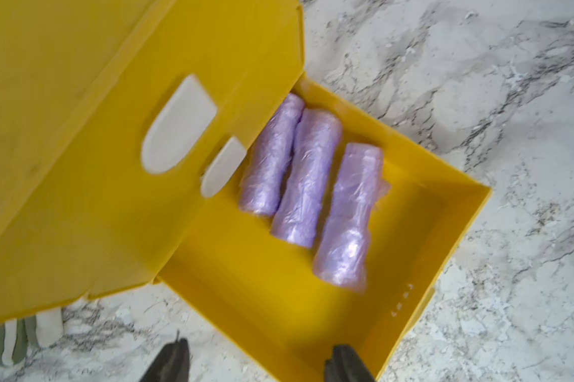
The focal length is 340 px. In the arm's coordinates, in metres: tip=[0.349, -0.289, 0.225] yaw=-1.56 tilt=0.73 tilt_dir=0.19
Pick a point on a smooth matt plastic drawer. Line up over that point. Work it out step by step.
Smooth matt plastic drawer: pixel (285, 313)
Going straight down, the gripper lands at: (288, 289)
Offset right in the image ≈ -0.002 m
Offset up in the image ≈ -0.018 m
Image right, in the arm's axes = (cos(yaw), sin(yaw)) = (cos(-1.56), sin(-1.56)) = (0.011, -1.000)
Image up, in the arm's axes = (-sin(yaw), cos(yaw)) = (1.000, 0.011)
Move = offset right × image right + offset up × image up = -0.002 × (0.011, -1.000) + (-0.018) × (1.000, 0.011) = (-0.018, 0.002) m
New position = tip + move = (0.349, -0.289) + (-0.018, 0.002) = (0.331, -0.287) m
Distance to move = √((-0.018)² + 0.002²) = 0.018 m
Lined up to begin with (within 0.02 m)? 0.018 < 0.02, so yes
